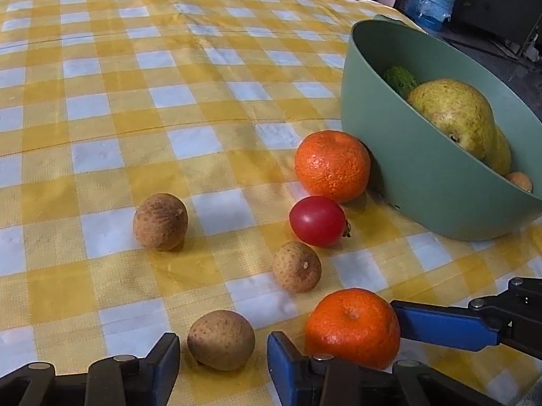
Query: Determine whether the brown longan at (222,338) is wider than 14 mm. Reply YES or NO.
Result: YES
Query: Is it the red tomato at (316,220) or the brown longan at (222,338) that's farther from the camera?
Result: red tomato
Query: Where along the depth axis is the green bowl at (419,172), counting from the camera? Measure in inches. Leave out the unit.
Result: 7.6
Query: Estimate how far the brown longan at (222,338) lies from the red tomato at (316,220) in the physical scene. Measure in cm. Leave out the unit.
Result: 8.4
